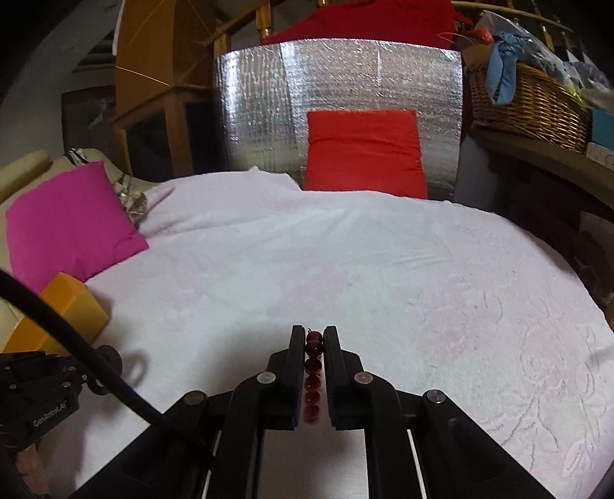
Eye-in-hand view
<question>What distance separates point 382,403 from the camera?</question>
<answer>Roughly 6.4 cm.</answer>
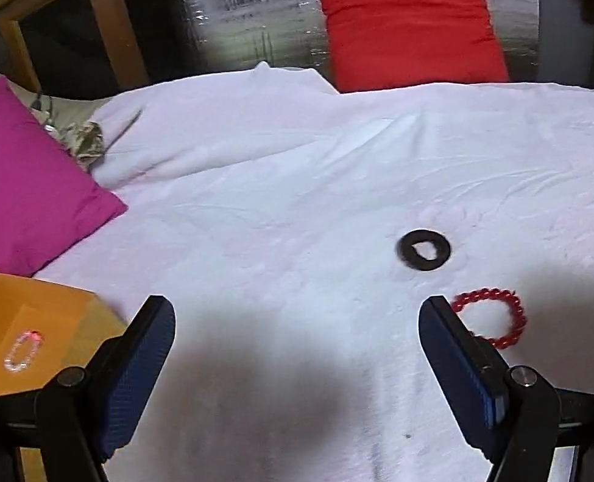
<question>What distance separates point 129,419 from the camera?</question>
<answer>Roughly 7.6 cm.</answer>
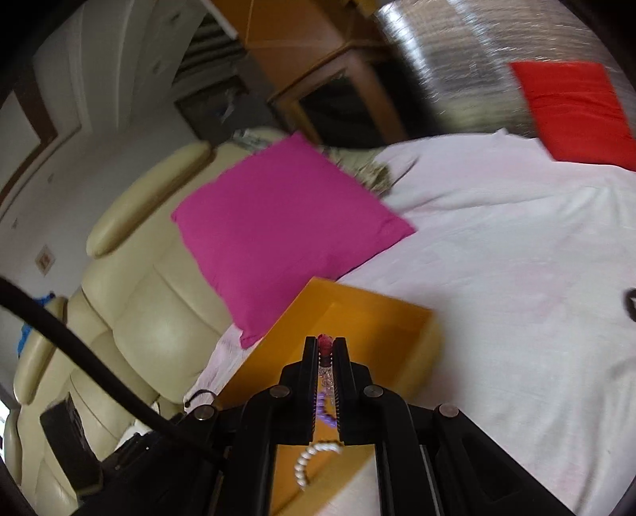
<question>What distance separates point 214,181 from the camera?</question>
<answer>Roughly 46.6 cm.</answer>
